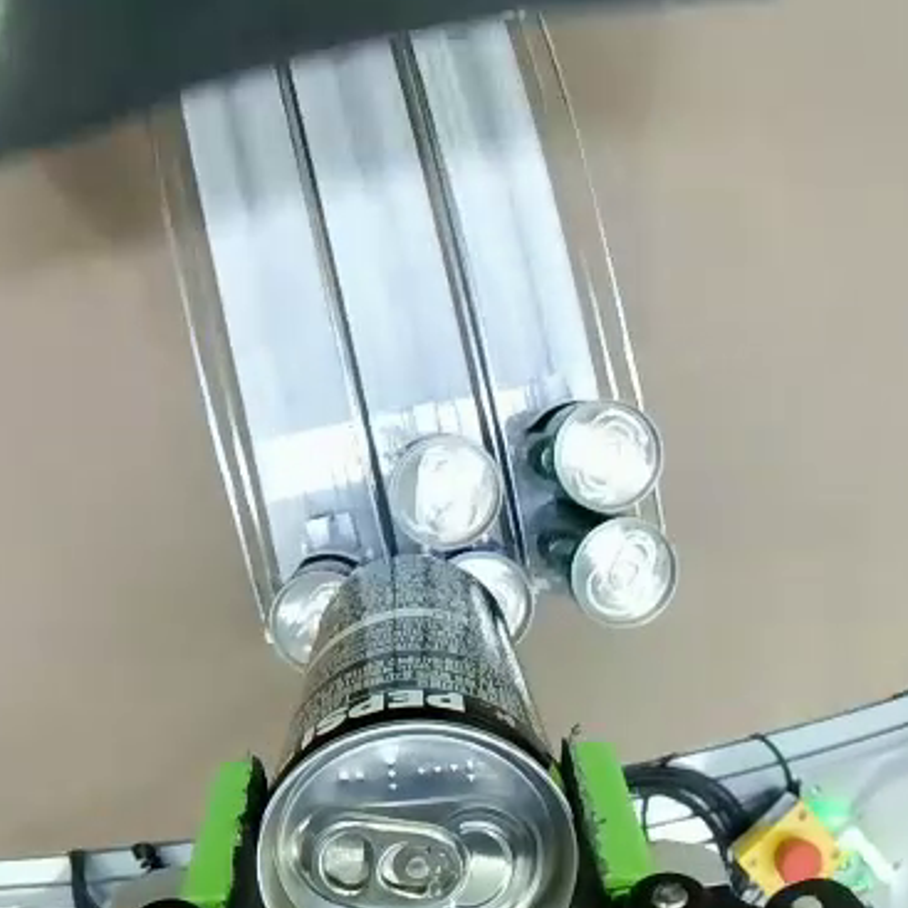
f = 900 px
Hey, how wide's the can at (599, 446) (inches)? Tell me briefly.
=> Roughly 2.2 inches.
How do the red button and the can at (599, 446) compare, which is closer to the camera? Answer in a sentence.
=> The closer one is the can.
